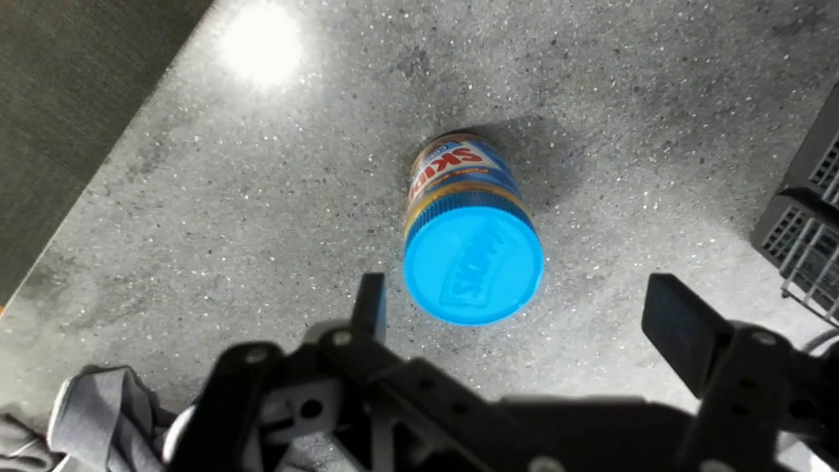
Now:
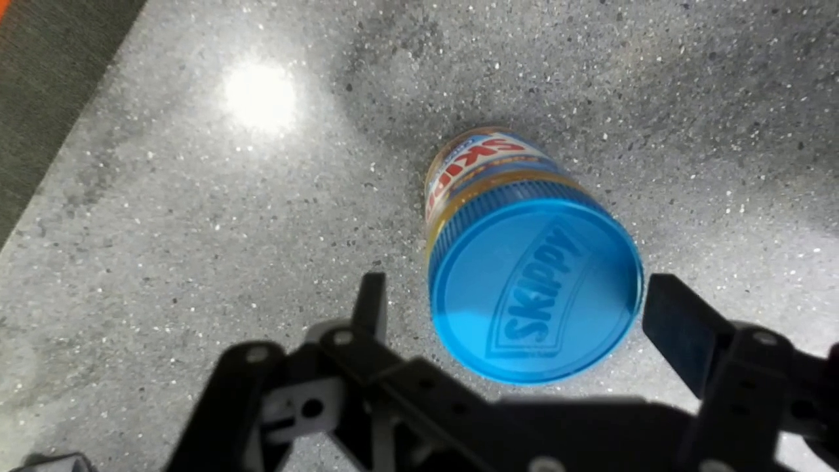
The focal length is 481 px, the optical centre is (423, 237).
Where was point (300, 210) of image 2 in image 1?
[312, 187]
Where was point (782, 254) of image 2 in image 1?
[686, 242]
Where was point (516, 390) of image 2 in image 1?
[474, 335]
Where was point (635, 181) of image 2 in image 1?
[573, 180]
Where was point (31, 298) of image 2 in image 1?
[96, 243]
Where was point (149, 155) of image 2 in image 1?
[196, 138]
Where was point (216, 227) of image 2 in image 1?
[245, 196]
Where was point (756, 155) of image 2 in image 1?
[668, 166]
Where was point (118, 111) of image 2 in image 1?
[173, 103]
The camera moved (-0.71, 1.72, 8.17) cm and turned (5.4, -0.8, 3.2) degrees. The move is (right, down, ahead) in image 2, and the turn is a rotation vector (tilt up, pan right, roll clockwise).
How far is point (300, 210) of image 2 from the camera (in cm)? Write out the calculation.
Same point in image 1: (312, 187)
Lens distortion: small
Corrected for the turn = (312, 187) rotated by (-5.4, 0.8, -3.2) degrees = (318, 239)
Parallax in y = 239 − 210 = 29 px
Pixels from centre = 239 − 237 = 2 px
Depth = (focal length × move down − pixels from centre × move ahead) ÷ parallax = (481 × 1.72 − 2 × 8.17) ÷ 29 = (827.32 − 16.34) ÷ 29 = 810.98 ÷ 29 = 28.0 cm
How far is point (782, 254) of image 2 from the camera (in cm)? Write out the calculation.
Same point in image 1: (686, 242)
Lens distortion: small
Corrected for the turn = (686, 242) rotated by (-5.4, 0.8, -3.2) degrees = (697, 273)
Parallax in x = 697 − 782 = -85 px
Pixels from centre = 697 − 423 = 274 px
Depth = (focal length × move right − pixels from centre × move ahead) ÷ parallax = (481 × (-0.71) − 274 × 8.17) ÷ (-85) = (-341.51 − 2238.58) ÷ (-85) = -2580.09 ÷ (-85) = 30.4 cm
